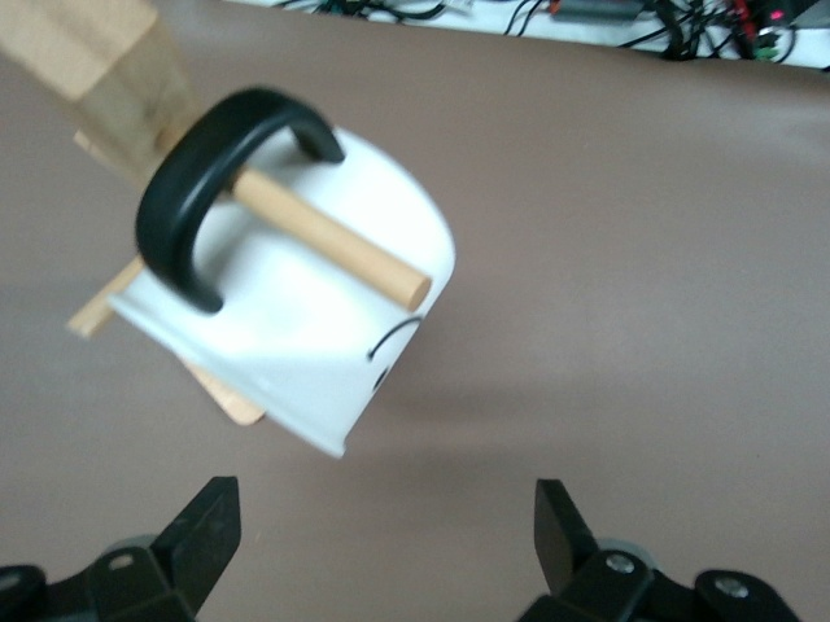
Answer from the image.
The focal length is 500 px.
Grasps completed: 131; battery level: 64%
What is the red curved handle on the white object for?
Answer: The curved handle on the white object is black, not red, and it looks meant for holding it.
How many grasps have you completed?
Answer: I have completed 131 grasps.
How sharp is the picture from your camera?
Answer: Slightly soft and blurry
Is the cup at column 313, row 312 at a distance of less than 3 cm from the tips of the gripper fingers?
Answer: no
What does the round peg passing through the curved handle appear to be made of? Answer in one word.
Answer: Wood
